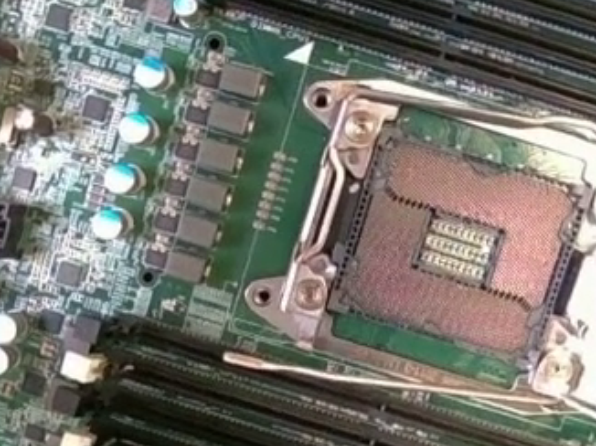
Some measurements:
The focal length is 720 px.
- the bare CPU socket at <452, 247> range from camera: 0.195m
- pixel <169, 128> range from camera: 0.201m
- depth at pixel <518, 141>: 0.195m
